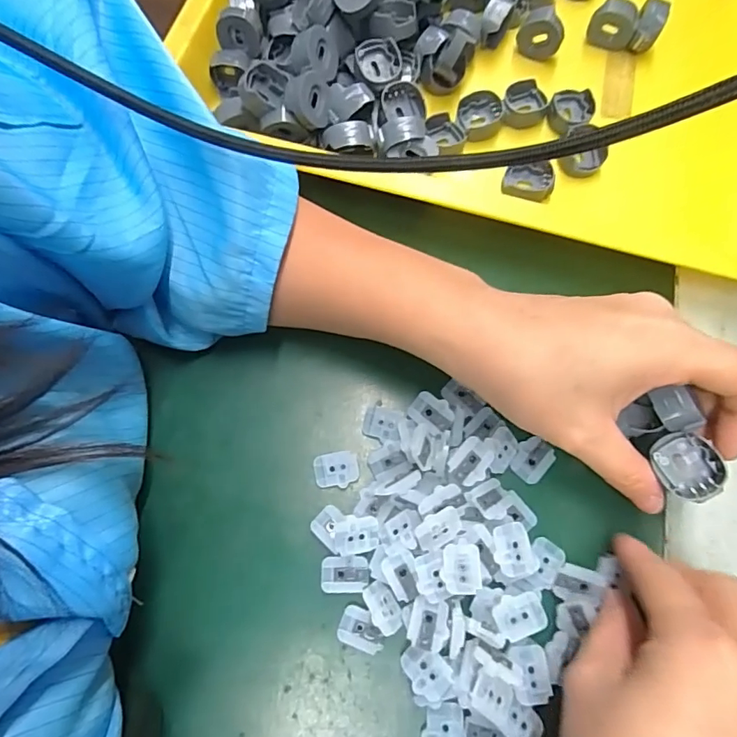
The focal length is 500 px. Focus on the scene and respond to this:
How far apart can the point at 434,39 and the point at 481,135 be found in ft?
0.206

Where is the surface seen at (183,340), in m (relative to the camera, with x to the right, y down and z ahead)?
(-0.093, -0.014, 0.251)

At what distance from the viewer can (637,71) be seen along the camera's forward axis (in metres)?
0.323

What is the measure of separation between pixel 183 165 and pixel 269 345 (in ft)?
0.309

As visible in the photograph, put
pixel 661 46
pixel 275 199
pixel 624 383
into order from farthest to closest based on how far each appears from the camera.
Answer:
pixel 661 46, pixel 275 199, pixel 624 383

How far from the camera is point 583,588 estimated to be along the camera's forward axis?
224 mm

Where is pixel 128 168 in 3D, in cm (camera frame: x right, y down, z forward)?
(-9.9, -8.3, 20.6)

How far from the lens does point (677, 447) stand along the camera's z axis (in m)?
0.216

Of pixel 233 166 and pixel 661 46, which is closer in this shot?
pixel 233 166

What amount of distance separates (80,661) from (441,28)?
363mm

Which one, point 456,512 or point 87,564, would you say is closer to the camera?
point 87,564

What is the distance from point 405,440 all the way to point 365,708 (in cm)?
11.7

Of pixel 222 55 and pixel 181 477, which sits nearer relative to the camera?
pixel 181 477

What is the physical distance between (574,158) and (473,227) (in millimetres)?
69

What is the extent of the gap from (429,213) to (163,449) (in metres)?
0.201

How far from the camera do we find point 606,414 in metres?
0.199

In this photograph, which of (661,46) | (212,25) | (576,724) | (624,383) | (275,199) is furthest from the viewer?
(661,46)

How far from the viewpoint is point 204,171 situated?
21.1 cm

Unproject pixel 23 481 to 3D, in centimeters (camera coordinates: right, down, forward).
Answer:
(-11.6, 3.8, 16.7)

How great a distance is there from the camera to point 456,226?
305 millimetres

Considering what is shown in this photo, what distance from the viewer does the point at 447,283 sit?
220 millimetres

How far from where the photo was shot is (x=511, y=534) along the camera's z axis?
220 mm

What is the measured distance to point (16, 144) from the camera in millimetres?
175
